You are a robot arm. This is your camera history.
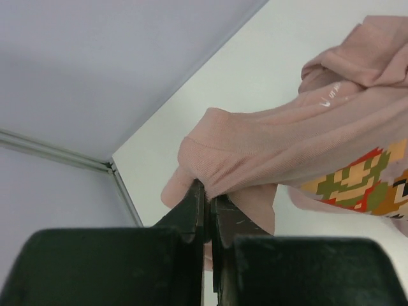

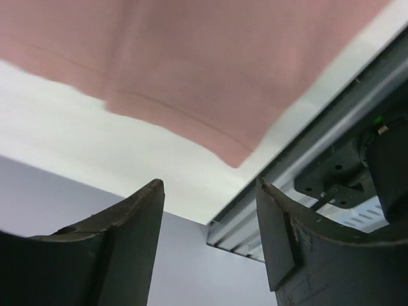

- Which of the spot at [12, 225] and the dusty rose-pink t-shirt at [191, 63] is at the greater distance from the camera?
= spot at [12, 225]
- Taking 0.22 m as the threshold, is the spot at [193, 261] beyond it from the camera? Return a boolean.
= True
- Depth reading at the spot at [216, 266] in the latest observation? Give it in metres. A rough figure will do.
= 0.40
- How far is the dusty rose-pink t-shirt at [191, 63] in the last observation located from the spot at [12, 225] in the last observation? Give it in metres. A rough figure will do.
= 0.33
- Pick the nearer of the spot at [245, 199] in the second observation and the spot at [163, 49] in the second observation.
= spot at [163, 49] in the second observation
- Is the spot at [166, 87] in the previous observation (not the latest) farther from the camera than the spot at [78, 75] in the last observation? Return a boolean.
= True
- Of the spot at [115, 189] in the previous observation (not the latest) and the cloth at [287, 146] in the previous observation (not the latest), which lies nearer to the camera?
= cloth at [287, 146] in the previous observation (not the latest)
